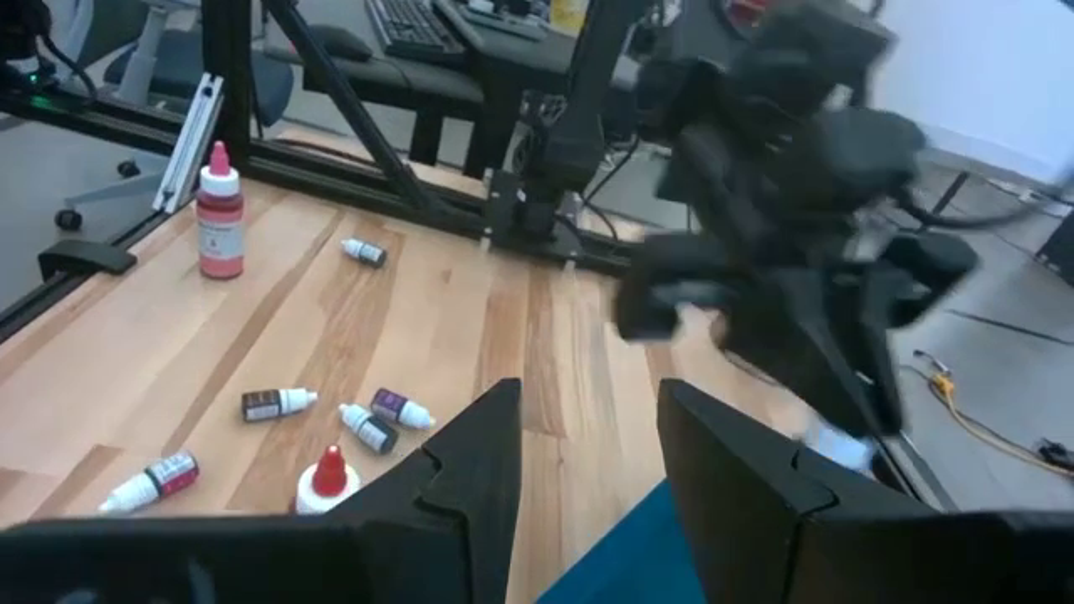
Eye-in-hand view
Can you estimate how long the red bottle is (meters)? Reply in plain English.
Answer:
Roughly 0.118 m.
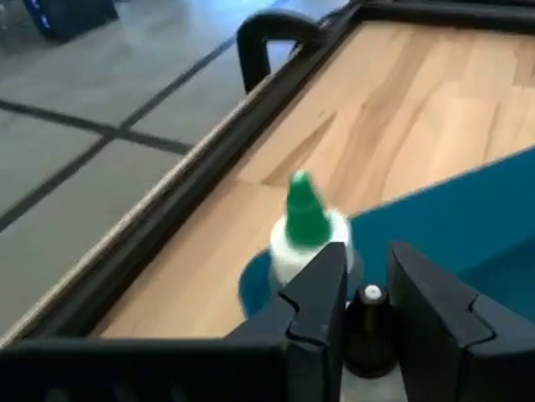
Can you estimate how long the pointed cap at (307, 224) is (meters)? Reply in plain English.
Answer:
Roughly 0.022 m.
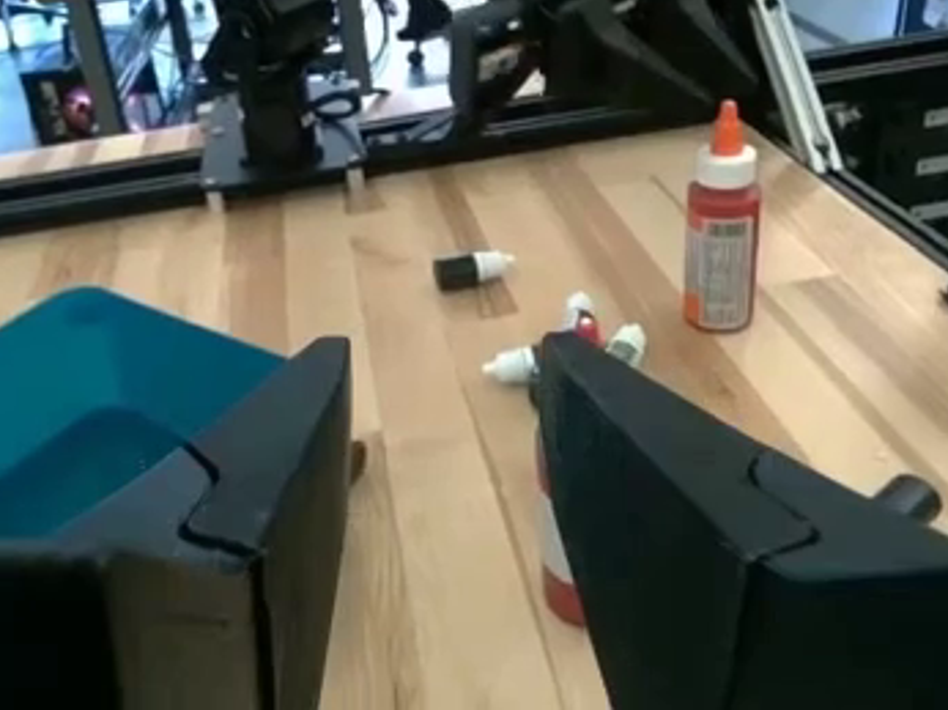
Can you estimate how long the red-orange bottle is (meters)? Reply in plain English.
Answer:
Roughly 0.116 m.
